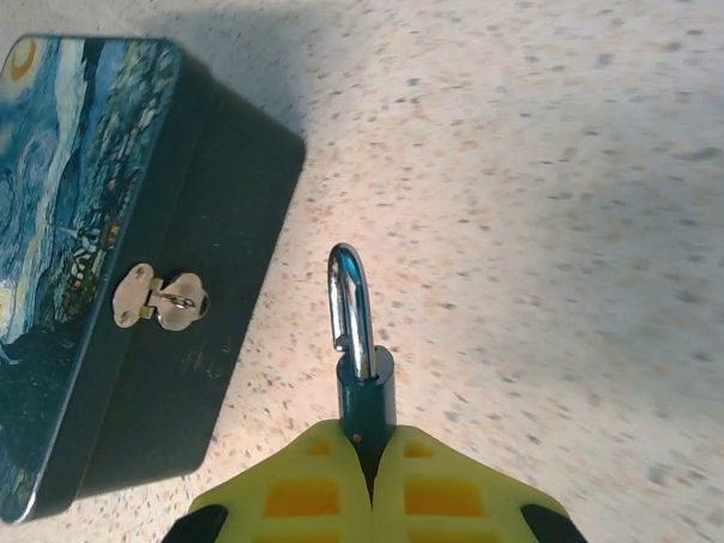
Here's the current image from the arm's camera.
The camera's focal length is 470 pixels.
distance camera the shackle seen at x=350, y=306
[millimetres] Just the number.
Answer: 81
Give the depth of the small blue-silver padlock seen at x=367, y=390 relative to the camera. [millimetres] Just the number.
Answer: 81
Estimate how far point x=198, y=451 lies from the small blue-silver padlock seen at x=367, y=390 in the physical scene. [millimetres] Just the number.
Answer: 161
